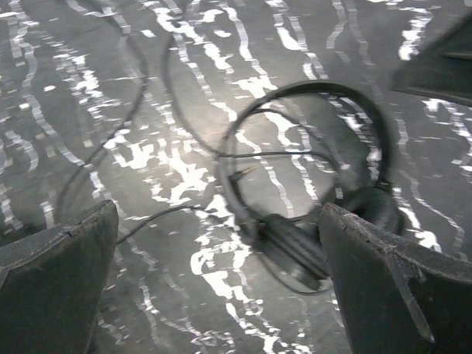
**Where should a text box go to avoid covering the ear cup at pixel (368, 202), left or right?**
Left

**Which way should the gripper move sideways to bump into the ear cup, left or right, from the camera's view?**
Right

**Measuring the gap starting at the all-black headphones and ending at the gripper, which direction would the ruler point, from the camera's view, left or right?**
Left

